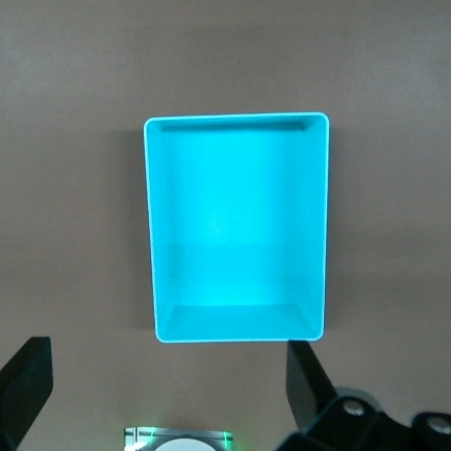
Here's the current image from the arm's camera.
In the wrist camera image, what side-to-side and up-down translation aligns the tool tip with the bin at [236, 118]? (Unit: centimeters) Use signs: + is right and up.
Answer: [+6.4, +12.7]
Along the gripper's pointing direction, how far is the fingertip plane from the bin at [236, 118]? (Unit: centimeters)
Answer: 38.1
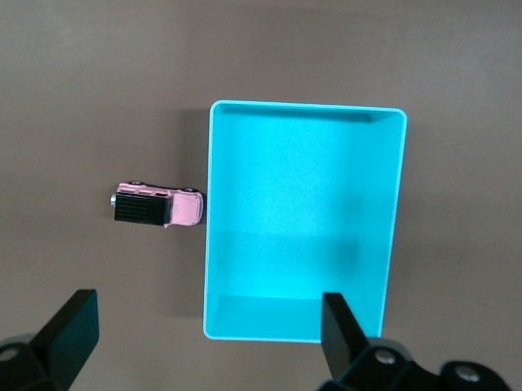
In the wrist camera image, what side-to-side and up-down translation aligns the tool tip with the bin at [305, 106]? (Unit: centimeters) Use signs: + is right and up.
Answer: [+9.1, +9.1]
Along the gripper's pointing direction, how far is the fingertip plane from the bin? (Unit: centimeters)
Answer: 28.6
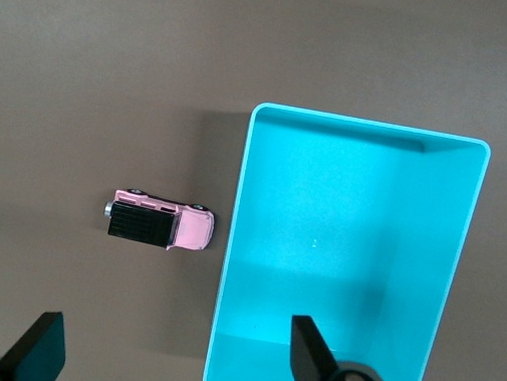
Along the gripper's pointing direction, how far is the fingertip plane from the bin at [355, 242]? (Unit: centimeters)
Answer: 32.5
